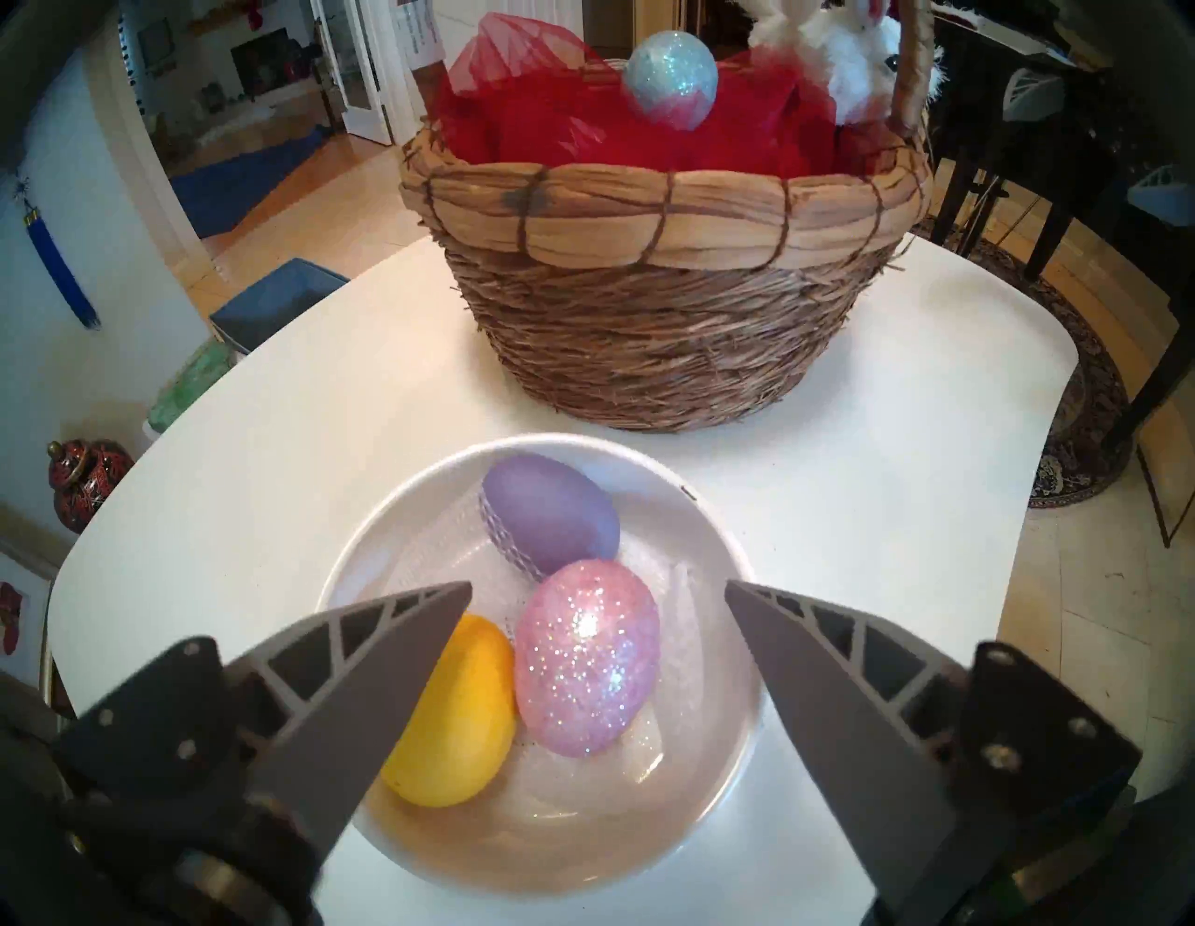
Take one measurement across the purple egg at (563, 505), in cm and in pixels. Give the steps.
True span ≈ 4.4 cm
Edges: (486, 528), (608, 493)
Span in pixels = sqrt((608 - 486)^2 + (528 - 493)^2) = 127 px
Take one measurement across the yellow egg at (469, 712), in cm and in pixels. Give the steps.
True span ≈ 5.1 cm
Edges: (421, 807), (508, 639)
Span in pixels = sqrt((508 - 421)^2 + (807 - 639)^2) = 189 px
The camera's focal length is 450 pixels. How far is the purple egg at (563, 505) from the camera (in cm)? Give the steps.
Distance from the camera = focal length * true span / span in pixels = 450 * 4.4 / 127 = 15.6 cm
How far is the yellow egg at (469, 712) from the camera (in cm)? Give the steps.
Distance from the camera = focal length * true span / span in pixels = 450 * 5.1 / 189 = 12.1 cm
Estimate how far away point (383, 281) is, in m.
0.328
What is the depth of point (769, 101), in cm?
19.4
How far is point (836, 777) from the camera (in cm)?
7.0
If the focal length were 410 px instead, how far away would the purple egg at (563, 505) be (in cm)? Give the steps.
Distance from the camera = focal length * true span / span in pixels = 410 * 4.4 / 127 = 14.2 cm
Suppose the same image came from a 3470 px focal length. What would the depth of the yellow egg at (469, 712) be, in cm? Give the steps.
Distance from the camera = focal length * true span / span in pixels = 3470 * 5.1 / 189 = 93.6 cm
